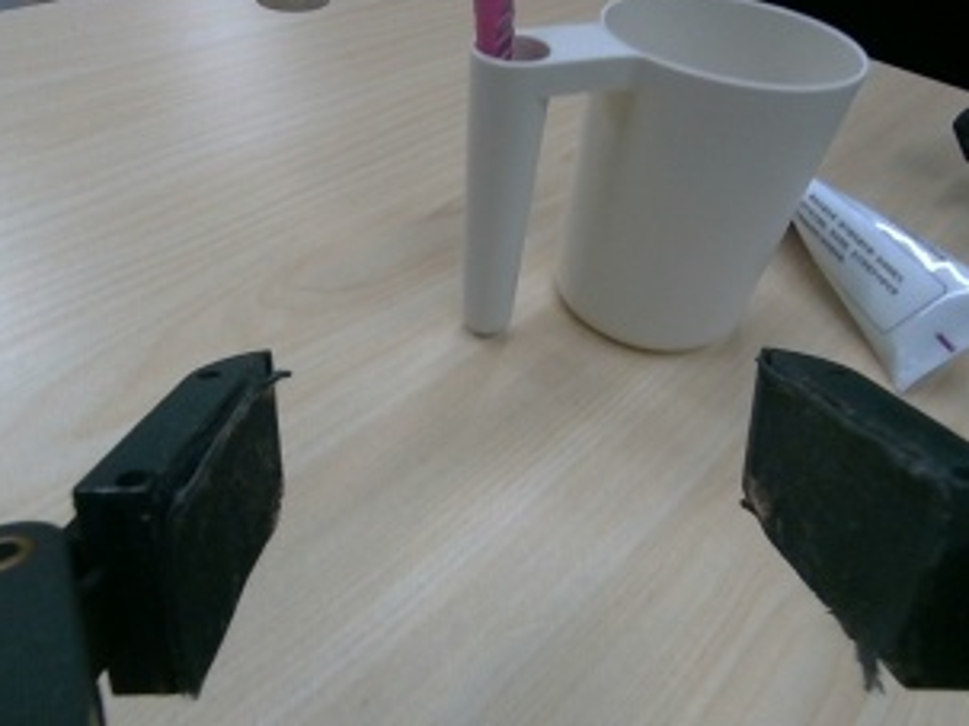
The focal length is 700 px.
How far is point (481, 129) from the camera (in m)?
0.185
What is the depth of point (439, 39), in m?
0.441
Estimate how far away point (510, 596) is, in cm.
17.5
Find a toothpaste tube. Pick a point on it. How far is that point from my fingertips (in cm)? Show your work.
Where the fingertips would meet: pixel (519, 388), depth ≈ 11.4 cm
Toothpaste tube: pixel (906, 279), depth ≈ 24.0 cm
Ahead = object depth − fingertip depth = 24.0 − 11.4 = 12.6 cm
Right of the fingertips ≈ 14.6 cm
Down from the fingertips ≈ -2.9 cm
Distance = √(ahead² + right² + down²) = √(12.6² + 14.6² + (-2.9)²) = 19.5 cm
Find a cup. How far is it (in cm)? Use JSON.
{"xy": [701, 167], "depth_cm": 19.0}
